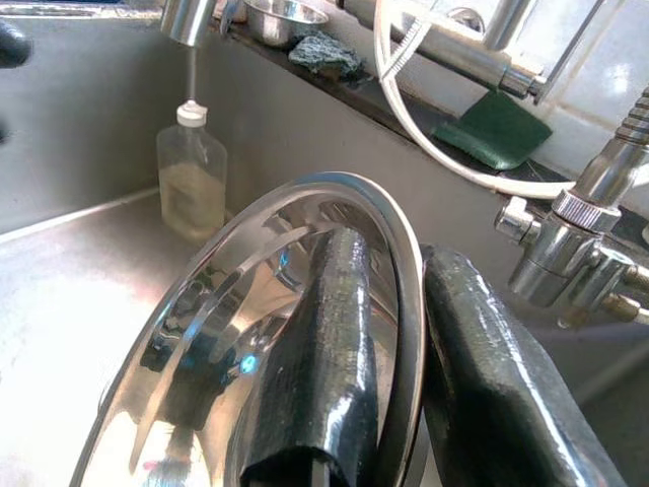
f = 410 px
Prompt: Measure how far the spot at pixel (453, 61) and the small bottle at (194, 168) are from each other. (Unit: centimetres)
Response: 29

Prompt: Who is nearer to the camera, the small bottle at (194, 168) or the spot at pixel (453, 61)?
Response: spot at pixel (453, 61)

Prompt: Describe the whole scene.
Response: The view looks into a stainless steel sink, with a shiny metal bowl or dish held near two dark gripper fingers. A clear bottle with a white cap stands in the sink, and taps and a white hose are along the tiled wall. A green scouring pad, a greyish scrubber and a small metal bowl sit on the ledge behind.

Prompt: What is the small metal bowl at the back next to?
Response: It is next to a crumpled grey-blue scrubber or cloth on the ledge.

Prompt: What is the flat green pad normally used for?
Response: Scrubbing dishes

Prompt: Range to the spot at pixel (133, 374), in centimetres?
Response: 17

